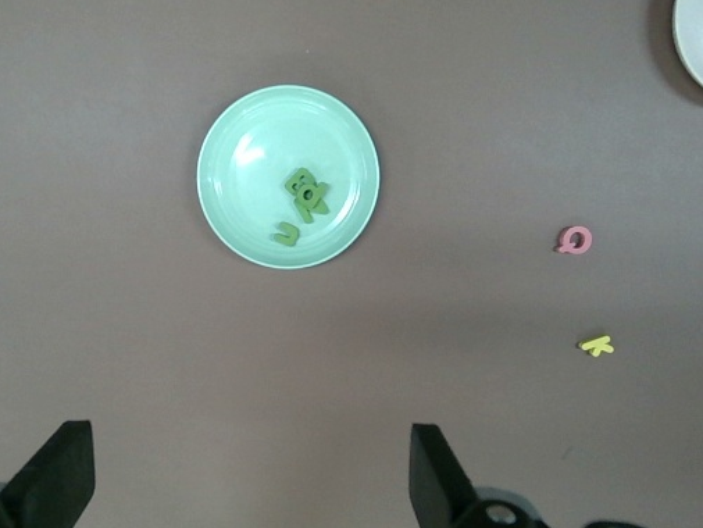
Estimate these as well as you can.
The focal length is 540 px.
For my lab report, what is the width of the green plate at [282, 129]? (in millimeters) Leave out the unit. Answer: 198
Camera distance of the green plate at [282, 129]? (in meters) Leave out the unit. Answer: 0.603
